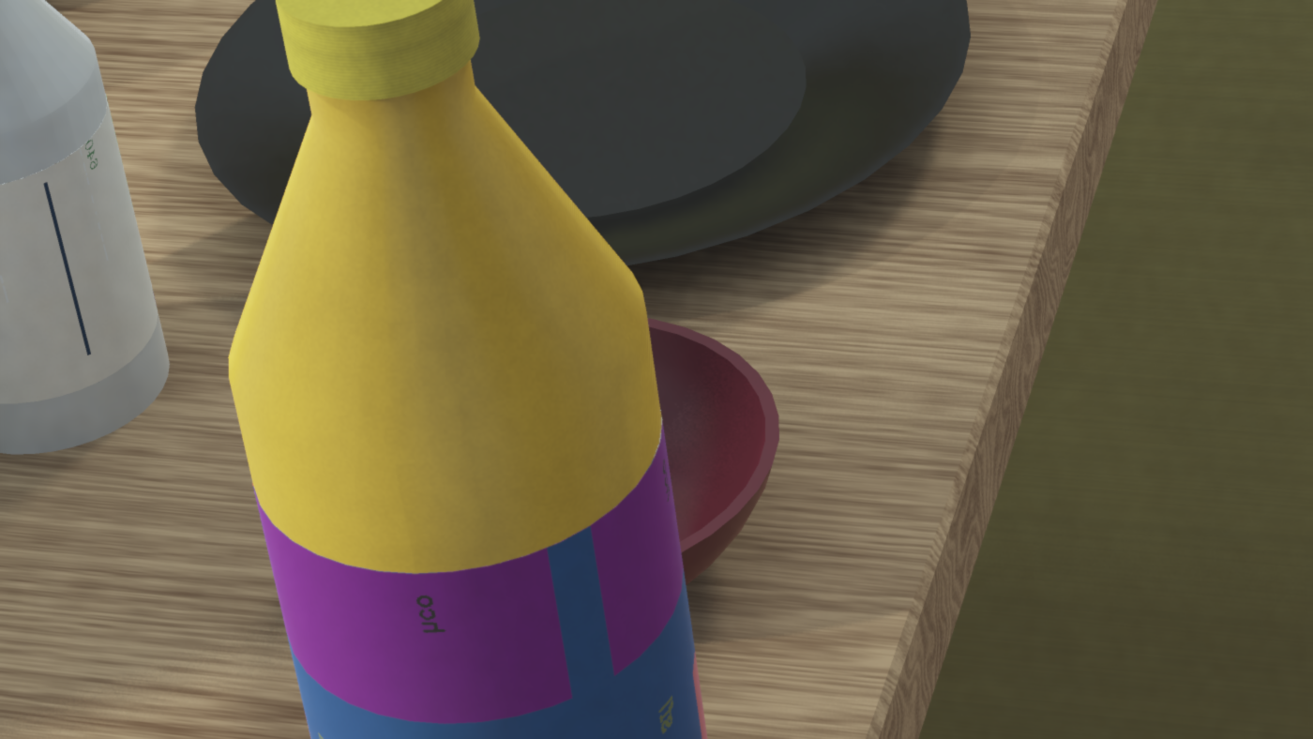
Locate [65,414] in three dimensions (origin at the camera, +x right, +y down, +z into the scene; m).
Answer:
(-0.139, 0.010, 0.831)

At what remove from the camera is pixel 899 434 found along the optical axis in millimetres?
804

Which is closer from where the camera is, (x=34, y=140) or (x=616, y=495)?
(x=616, y=495)

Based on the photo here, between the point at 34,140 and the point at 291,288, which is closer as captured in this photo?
the point at 291,288

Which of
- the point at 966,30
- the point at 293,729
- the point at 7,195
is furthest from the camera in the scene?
the point at 966,30

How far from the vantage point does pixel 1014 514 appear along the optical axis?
1583 millimetres

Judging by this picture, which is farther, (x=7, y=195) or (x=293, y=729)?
(x=7, y=195)

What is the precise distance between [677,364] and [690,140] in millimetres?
128

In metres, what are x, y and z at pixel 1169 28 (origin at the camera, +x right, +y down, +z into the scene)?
(0.205, -0.136, 1.413)

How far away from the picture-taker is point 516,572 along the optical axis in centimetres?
56.9

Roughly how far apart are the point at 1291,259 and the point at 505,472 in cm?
95.0

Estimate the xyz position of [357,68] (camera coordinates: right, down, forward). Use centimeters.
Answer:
(-4.5, -4.5, 53.5)

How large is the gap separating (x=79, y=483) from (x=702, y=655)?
0.546 ft

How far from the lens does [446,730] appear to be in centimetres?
58.7

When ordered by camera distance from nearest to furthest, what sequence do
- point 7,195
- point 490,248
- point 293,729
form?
point 490,248, point 293,729, point 7,195

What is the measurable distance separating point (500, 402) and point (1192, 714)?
3.657 feet

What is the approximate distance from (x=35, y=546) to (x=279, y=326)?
0.862 ft

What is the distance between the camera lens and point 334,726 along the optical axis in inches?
23.68

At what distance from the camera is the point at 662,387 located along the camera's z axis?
31.38 inches

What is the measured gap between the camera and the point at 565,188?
2.943ft

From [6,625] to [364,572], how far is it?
0.775 feet

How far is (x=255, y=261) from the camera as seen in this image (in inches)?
35.18

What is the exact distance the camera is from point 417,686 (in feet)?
1.91
